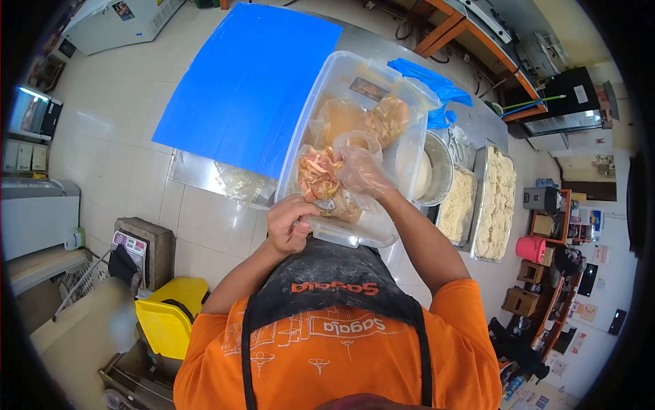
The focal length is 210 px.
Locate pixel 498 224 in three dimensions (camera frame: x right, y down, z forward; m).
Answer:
(0.767, 0.093, 0.683)

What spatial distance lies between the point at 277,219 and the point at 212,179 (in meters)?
0.37

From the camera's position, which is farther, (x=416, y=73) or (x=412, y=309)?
(x=416, y=73)

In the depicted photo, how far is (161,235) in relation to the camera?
1.05 m

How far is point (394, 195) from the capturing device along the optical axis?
0.37 m

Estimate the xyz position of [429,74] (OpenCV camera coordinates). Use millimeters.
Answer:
(408, -495, 621)

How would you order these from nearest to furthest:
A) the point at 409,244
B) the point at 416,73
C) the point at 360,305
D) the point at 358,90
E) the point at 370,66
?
1. the point at 360,305
2. the point at 409,244
3. the point at 370,66
4. the point at 358,90
5. the point at 416,73

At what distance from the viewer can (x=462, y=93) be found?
1.847ft

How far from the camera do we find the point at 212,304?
1.140ft

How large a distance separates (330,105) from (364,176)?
0.30 meters

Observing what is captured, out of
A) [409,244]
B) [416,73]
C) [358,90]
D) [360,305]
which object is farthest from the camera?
[416,73]

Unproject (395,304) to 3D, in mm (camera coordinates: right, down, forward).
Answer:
(95, 133, 242)

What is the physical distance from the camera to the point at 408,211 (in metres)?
0.36

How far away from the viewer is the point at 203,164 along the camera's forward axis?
1.804 ft

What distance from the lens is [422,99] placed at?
428 millimetres

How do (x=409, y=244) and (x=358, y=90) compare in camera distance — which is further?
(x=358, y=90)

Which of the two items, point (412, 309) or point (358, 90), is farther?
point (358, 90)

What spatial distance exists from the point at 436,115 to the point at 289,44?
588mm

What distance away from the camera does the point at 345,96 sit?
1.856 feet

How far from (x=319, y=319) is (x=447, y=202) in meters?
0.67

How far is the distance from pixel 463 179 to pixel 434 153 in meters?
0.21

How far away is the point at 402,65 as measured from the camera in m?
0.63

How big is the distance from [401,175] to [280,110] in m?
0.35
